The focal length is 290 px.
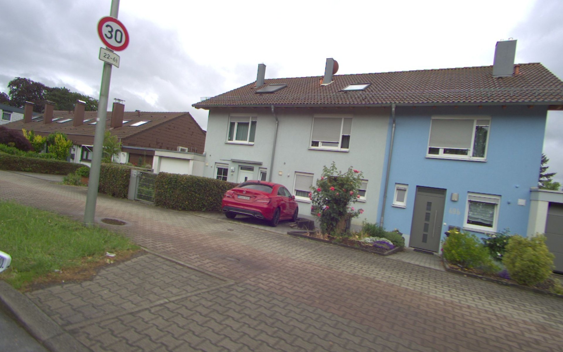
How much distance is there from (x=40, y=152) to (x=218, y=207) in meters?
19.4

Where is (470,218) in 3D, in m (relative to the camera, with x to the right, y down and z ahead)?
(7.01, 1.26, 10.81)

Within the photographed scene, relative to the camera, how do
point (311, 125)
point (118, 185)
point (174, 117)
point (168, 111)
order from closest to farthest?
1. point (118, 185)
2. point (311, 125)
3. point (174, 117)
4. point (168, 111)

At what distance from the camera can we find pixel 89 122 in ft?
89.4

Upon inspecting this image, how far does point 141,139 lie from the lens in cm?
2192

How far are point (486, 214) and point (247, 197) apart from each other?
876cm

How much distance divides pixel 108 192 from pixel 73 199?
7.91 feet

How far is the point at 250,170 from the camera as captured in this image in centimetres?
1551

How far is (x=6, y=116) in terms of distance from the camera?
43370 millimetres

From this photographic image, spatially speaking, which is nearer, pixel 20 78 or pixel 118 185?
pixel 118 185

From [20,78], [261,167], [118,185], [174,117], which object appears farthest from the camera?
[20,78]

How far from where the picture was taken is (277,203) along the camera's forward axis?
923 centimetres

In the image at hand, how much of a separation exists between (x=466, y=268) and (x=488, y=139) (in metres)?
6.12

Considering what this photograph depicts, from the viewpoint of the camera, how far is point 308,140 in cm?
1378

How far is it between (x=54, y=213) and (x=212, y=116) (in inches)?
444

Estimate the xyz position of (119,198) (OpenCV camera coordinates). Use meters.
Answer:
(-5.98, 0.50, 10.60)

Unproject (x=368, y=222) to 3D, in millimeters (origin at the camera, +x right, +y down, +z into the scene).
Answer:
(3638, 1562, 12284)

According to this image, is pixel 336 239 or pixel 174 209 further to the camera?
pixel 174 209

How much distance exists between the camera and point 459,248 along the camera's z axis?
21.9ft

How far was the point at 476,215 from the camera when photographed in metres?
10.8

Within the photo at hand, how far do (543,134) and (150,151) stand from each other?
20.0m

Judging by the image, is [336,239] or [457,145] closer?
[336,239]

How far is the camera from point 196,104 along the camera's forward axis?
16.3 m
